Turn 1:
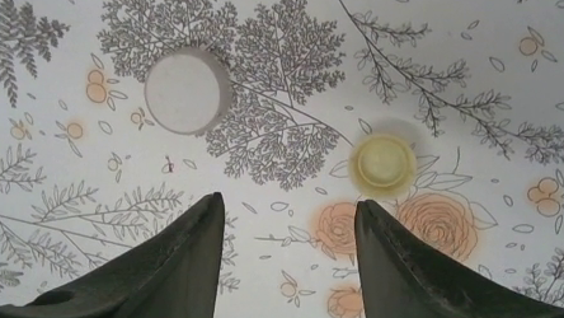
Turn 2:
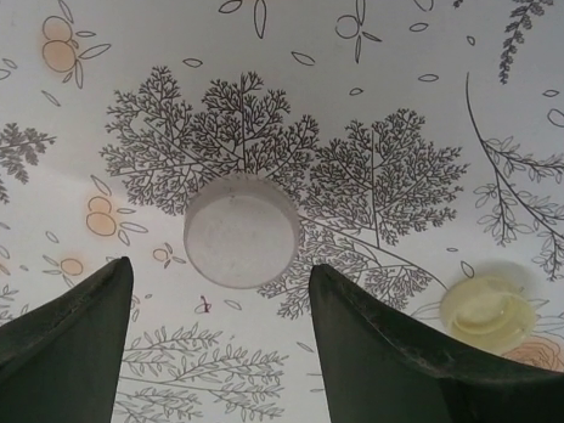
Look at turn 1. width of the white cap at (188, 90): 4.1 cm
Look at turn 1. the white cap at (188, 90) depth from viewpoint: 22.8 cm
